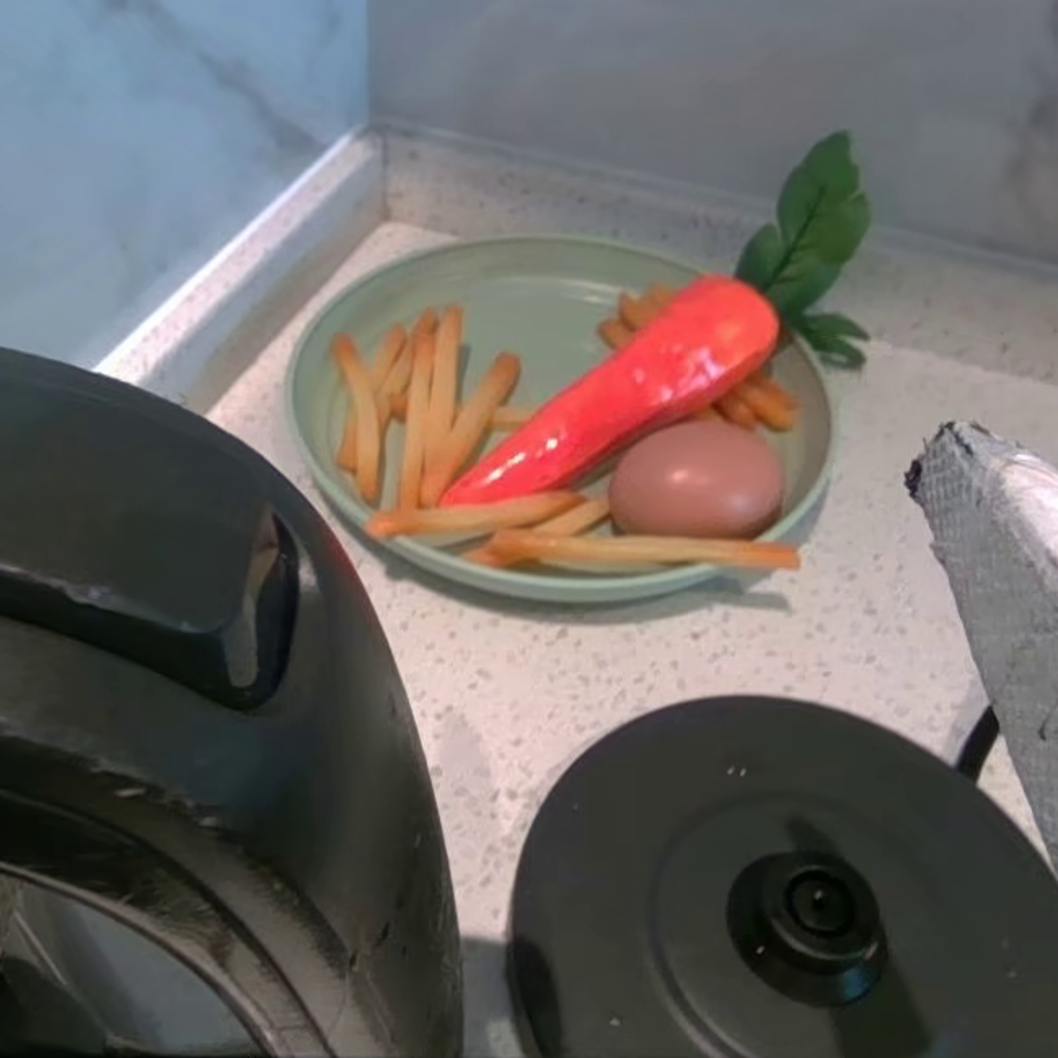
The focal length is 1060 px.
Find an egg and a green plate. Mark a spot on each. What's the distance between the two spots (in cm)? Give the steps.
Egg: pixel (698, 471), depth ≈ 33.5 cm
Green plate: pixel (532, 284), depth ≈ 45.0 cm
Offset in the image plane ≈ 9.4 cm
Depth offset = 45.0 - 33.5 = 11.5 cm
Distance = sqrt(offset in the image plane^2 + depth offset^2) = sqrt(9.4^2 + 11.5^2) = 14.9 cm
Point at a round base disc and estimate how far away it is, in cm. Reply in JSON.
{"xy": [734, 781], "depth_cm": 28.0}
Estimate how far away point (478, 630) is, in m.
0.337
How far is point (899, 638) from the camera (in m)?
0.335
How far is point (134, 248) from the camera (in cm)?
37.6
